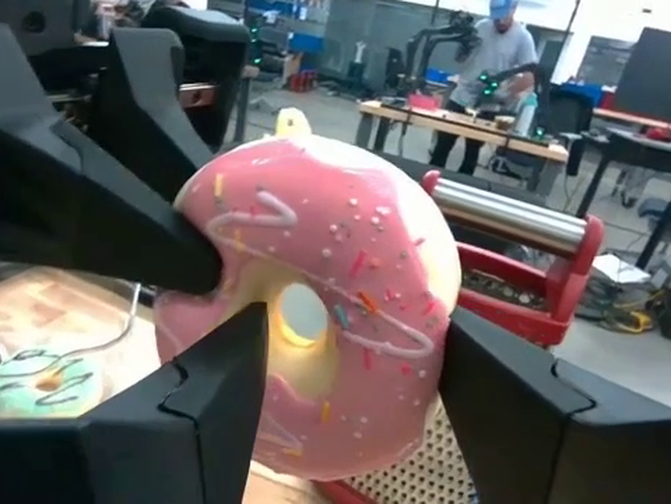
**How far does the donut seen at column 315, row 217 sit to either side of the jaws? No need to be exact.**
1 cm left

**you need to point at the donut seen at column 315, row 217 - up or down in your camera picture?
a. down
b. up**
b. up

